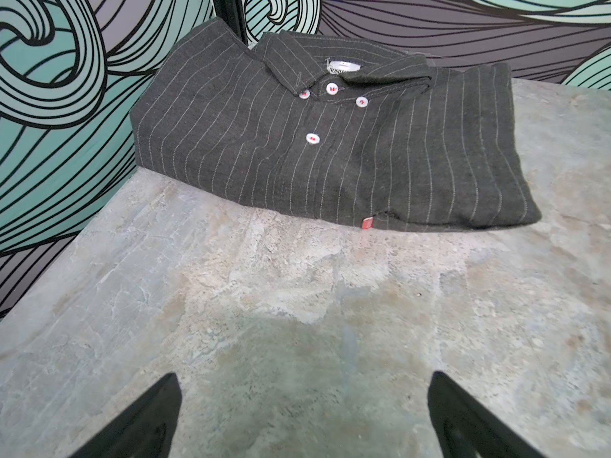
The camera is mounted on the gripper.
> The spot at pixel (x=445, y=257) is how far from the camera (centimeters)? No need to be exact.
19 cm.
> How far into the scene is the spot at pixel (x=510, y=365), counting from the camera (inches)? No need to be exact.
6 in.
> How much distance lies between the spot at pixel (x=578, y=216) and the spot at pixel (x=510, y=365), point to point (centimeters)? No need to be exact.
14 cm.
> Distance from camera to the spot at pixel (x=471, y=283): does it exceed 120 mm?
Yes.
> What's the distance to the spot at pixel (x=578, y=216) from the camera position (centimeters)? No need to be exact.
21 cm.
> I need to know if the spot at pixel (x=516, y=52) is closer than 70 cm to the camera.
Yes.
